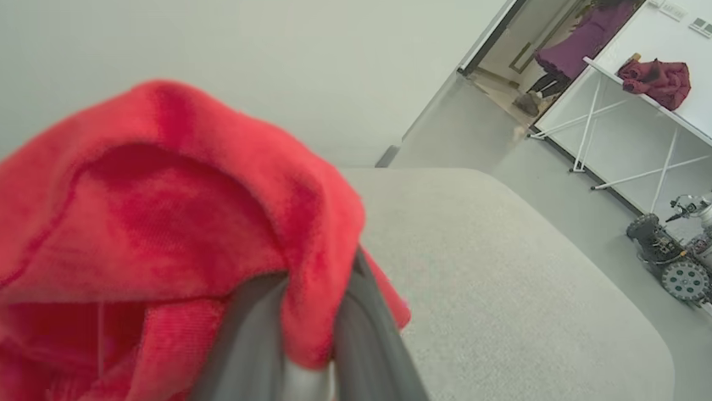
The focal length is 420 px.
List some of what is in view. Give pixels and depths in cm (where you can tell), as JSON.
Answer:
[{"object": "red clothing", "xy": [150, 213]}, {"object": "person", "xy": [585, 36], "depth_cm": 360.9}, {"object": "seat", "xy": [514, 297], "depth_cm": 55.6}]

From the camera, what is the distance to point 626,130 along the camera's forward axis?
3455 millimetres

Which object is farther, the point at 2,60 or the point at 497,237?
the point at 497,237

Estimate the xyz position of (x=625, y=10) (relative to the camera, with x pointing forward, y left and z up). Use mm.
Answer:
(3514, -2132, 1518)

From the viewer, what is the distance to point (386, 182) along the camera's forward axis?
61.3cm

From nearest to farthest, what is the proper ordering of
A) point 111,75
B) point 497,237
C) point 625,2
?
point 111,75 → point 497,237 → point 625,2

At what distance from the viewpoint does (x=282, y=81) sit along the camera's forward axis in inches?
29.61

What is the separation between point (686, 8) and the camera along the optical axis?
124.71 inches

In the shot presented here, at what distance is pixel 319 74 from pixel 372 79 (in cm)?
15.8

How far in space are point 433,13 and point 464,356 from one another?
0.705 meters

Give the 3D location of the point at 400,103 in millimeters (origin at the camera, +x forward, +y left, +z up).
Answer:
(1055, -109, 244)

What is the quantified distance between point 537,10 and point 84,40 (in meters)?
4.657

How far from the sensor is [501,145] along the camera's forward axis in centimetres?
314.3

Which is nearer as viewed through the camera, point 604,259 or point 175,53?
point 175,53

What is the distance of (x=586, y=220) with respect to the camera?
2.857 metres

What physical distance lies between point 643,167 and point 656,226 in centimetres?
74.4

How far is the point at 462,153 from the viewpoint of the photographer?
8.559 ft

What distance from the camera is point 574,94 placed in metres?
3.660
